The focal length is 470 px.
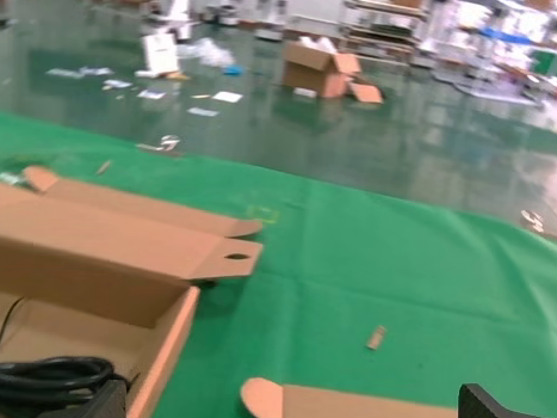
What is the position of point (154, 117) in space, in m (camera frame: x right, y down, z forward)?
(-0.822, -0.606, 3.057)

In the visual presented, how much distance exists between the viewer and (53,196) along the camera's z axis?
0.55 meters

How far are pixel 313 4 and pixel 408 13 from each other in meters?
1.25

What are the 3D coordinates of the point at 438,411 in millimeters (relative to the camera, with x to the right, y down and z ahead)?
(125, 158, 372)

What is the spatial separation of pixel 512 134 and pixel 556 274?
3.95m

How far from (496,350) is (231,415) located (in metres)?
0.27

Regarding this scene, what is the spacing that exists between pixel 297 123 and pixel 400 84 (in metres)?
2.04

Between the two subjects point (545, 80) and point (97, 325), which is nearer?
point (97, 325)

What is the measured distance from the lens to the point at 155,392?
303mm

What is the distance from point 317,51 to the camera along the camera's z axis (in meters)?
4.01

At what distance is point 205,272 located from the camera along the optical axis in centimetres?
39.6

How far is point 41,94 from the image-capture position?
119.87 inches

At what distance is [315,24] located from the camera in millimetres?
5710

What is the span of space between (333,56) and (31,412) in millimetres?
3990

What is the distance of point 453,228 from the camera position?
0.67 meters

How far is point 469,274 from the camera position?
1.870ft

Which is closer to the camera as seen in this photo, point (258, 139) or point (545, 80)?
point (258, 139)

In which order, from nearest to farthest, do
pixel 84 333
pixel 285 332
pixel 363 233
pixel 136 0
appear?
pixel 84 333
pixel 285 332
pixel 363 233
pixel 136 0

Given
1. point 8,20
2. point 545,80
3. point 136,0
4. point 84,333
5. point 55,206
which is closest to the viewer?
point 84,333

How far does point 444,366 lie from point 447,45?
5.47 metres

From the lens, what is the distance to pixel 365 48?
5.48m

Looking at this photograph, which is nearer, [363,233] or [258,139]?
[363,233]

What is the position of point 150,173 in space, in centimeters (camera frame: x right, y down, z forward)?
(-18.2, -5.0, 66.0)
